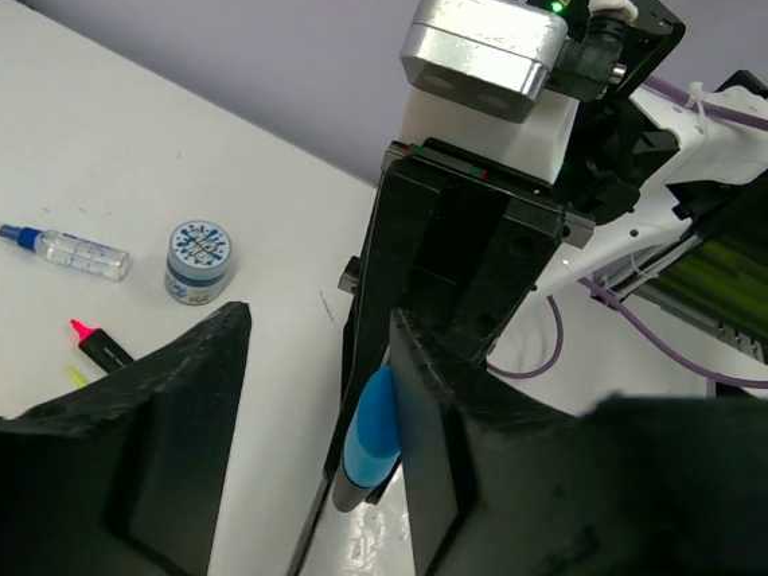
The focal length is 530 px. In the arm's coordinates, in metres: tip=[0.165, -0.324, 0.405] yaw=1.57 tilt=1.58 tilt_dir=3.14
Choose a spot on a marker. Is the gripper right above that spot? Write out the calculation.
Marker: pixel (105, 353)
Spot straight below the gripper: (184, 565)
Gap right in the image ≈ -0.108 m
Gap up in the image ≈ 0.169 m
Image right, in the arm's axes = (cos(yaw), sin(yaw)) = (cos(1.57), sin(1.57)) = (0.001, 1.000)
Image up, in the arm's axes = (-sin(yaw), cos(yaw)) = (-1.000, 0.001)
Move = gap right × image right + gap up × image up = -0.108 × (0.001, 1.000) + 0.169 × (-1.000, 0.001) = (-0.169, -0.108) m
New position = tip + move = (0.165, -0.324) + (-0.169, -0.108) = (-0.004, -0.432) m
Distance to move = √((-0.169)² + (-0.108)²) = 0.201 m
Lined up (within 0.02 m)? 0.201 ≥ 0.02, so no
